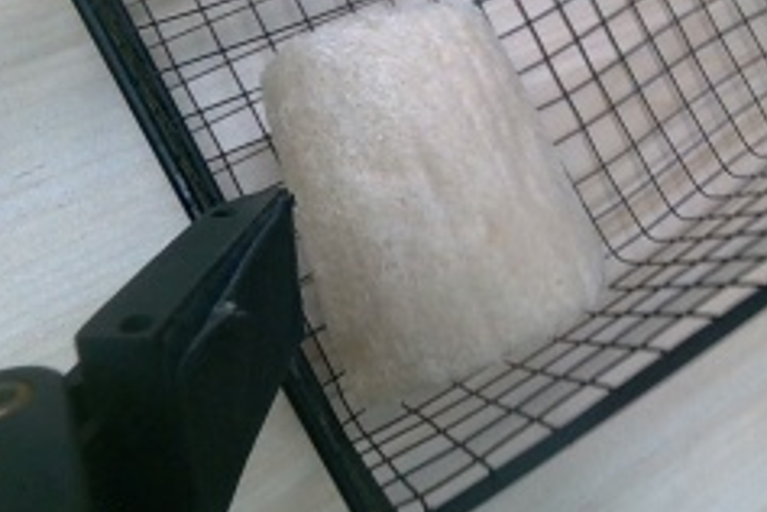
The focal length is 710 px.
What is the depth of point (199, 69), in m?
0.188
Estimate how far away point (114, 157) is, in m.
0.178
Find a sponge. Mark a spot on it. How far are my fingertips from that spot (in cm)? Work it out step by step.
Where the fingertips would meet: at (545, 231), depth ≈ 11.4 cm
Sponge: at (448, 241), depth ≈ 13.9 cm
Forward = object depth - fingertip depth = 13.9 - 11.4 = 2.5 cm
Right of the fingertips ≈ -1.7 cm
Down from the fingertips ≈ 0.4 cm
Straight-line distance = √(forward² + right² + down²) = √(2.5² + (-1.7)² + 0.4²) = 3.0 cm
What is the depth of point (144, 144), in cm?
18.0
